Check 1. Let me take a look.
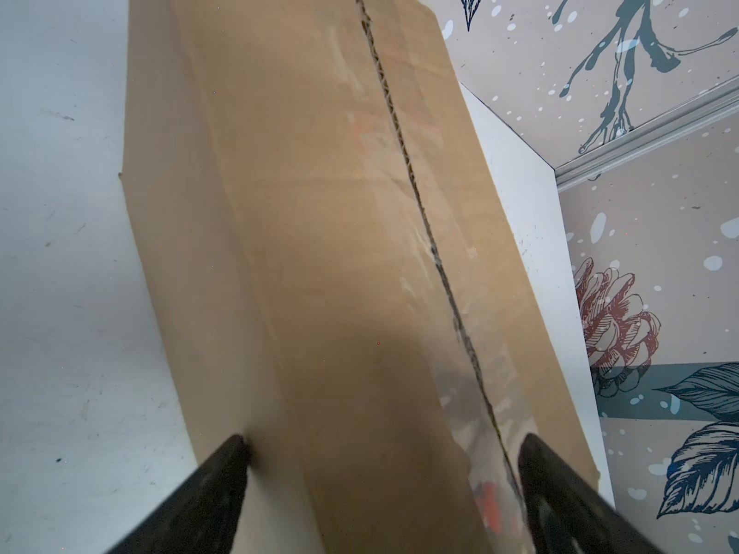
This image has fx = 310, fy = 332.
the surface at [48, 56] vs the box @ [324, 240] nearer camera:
The box @ [324, 240]
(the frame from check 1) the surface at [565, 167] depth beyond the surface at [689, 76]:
0.212 metres
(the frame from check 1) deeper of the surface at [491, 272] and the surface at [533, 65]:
The surface at [533, 65]
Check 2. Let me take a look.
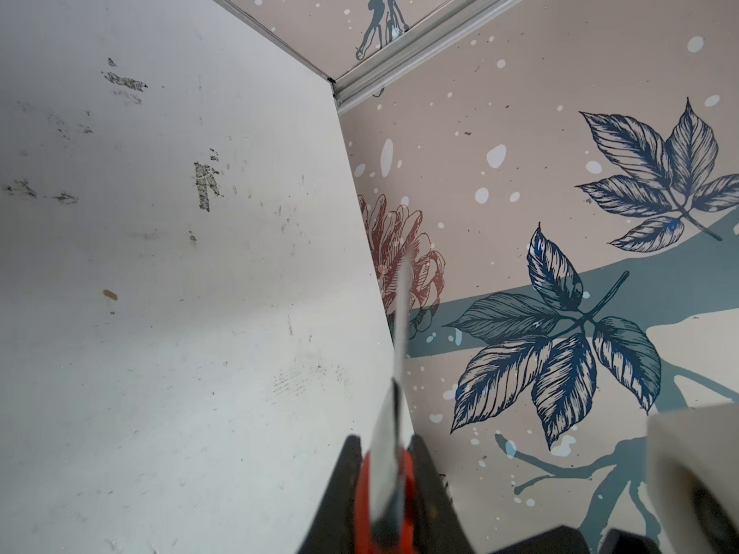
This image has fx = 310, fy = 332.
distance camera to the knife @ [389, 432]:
0.090 metres
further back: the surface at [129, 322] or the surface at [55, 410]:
The surface at [129, 322]
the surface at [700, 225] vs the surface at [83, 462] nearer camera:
The surface at [83, 462]
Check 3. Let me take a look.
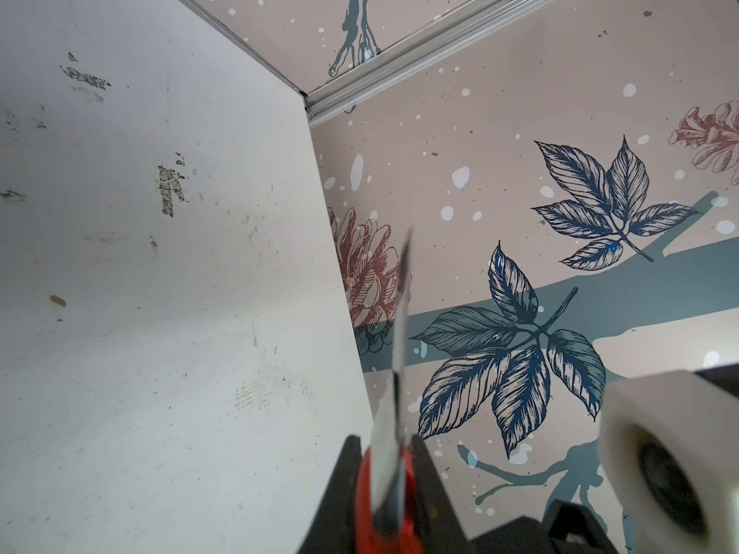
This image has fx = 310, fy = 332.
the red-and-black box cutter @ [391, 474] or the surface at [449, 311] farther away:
The surface at [449, 311]
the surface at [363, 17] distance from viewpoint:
0.478 metres
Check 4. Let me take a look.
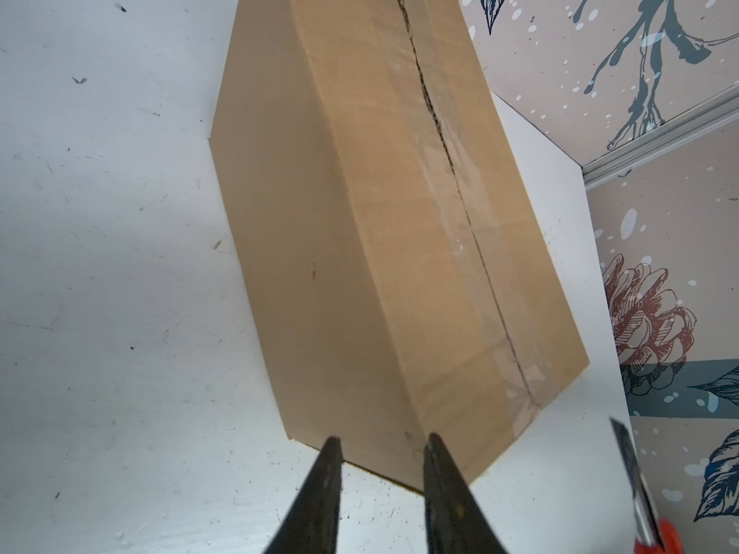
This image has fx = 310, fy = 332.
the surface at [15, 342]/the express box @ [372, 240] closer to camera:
The express box @ [372, 240]
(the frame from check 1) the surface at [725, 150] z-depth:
0.519 metres
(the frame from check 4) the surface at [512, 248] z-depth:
0.162 metres
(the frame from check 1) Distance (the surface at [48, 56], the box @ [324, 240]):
0.243 metres
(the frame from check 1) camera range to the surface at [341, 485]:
0.072 metres
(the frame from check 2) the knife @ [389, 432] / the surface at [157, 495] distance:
0.226 metres
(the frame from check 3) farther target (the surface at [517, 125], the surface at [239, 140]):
The surface at [517, 125]
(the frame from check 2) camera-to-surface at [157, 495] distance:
0.225 metres
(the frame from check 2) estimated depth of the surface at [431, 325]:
0.580 metres
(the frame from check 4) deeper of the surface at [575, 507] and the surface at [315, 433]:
The surface at [575, 507]
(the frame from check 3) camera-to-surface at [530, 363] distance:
0.492 metres
